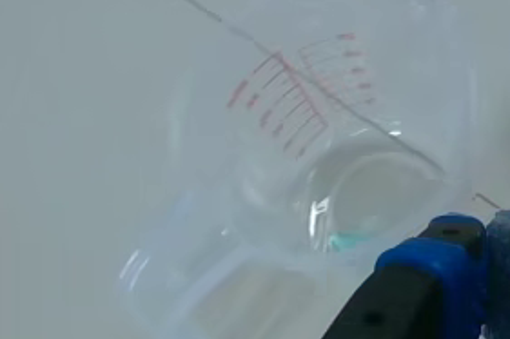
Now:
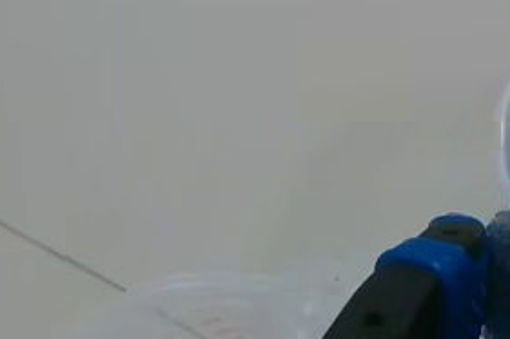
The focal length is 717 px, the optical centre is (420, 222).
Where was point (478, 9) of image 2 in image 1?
out of view
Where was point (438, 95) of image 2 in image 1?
out of view
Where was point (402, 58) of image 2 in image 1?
out of view
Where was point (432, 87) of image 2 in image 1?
out of view
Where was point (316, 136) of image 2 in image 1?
out of view
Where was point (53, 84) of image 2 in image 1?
out of view
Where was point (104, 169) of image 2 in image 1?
out of view
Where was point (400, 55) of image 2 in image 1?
out of view
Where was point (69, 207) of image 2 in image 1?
out of view
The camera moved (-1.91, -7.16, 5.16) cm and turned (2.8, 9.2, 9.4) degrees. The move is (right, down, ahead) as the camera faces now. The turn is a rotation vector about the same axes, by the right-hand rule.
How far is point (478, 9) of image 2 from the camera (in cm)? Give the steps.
In image 1: out of view, so can't triangulate
Estimated depth ≈ 31.0 cm
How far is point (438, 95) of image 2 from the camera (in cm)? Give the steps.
In image 1: out of view, so can't triangulate
Estimated depth ≈ 29.4 cm
